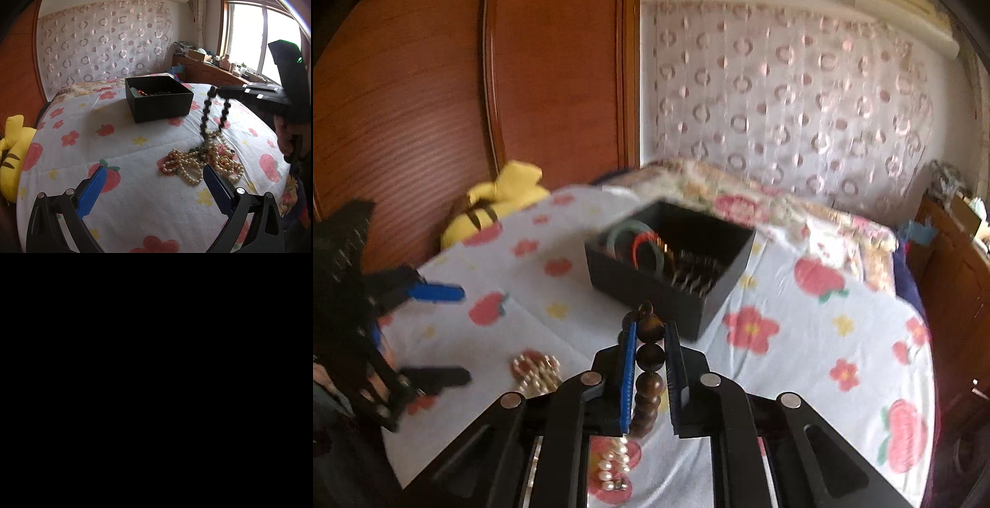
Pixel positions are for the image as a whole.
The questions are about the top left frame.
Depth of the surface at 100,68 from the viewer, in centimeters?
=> I'd say 162.3 cm.
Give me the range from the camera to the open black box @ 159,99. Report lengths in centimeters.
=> Depth: 21.4 cm.
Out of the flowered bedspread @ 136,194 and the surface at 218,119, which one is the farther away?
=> The surface at 218,119 is farther.
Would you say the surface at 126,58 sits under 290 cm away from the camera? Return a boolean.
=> True
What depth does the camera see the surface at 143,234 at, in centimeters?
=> Estimated at 9.5 cm.
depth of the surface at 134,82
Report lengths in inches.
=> Close to 11.5 in.
